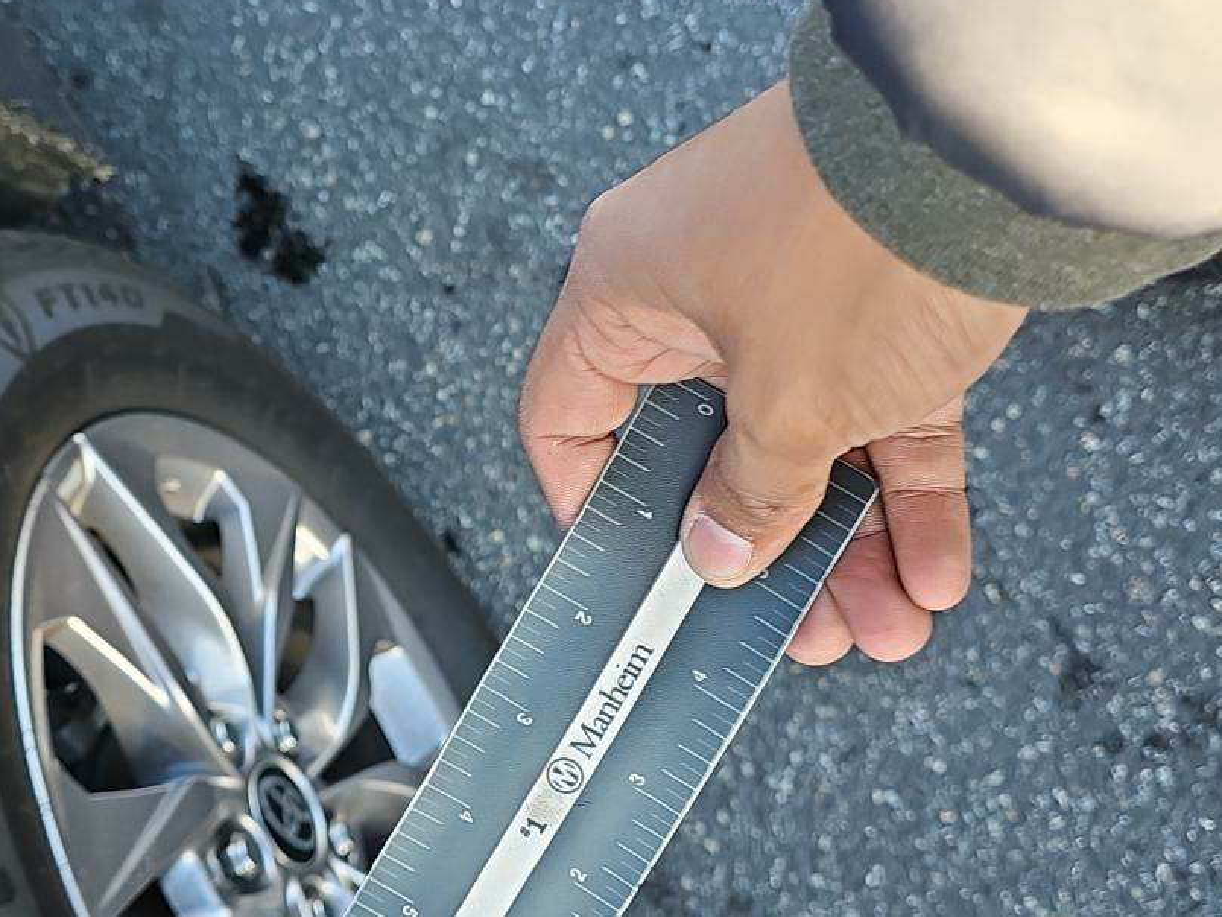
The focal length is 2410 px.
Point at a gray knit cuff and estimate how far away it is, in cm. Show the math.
Position in the image: (958, 201)
Opposite edges: (792, 104), (1117, 294)
Span in pixels = √((1117 - 792)² + (294 - 104)²) = 376 px
True span ≈ 6.7 cm
Distance from the camera = focal length × true span / span in pixels = 2410 × 6.7 / 376 = 42.9 cm
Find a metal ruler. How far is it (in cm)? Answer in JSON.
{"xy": [573, 761], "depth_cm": 56.5}
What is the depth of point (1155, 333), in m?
0.780
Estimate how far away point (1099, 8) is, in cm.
36.3
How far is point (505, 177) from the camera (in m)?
0.802
